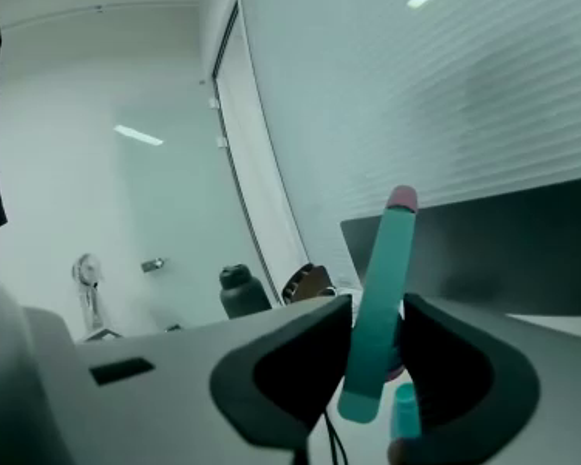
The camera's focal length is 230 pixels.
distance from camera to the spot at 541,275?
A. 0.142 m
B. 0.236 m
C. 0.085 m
B
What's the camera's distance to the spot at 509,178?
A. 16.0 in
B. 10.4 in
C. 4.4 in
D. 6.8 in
B
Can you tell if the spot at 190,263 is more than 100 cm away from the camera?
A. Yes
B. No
A
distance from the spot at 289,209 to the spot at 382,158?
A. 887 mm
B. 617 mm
B
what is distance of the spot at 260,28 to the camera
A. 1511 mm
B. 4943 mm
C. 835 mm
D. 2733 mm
C
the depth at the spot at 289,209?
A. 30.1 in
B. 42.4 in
B
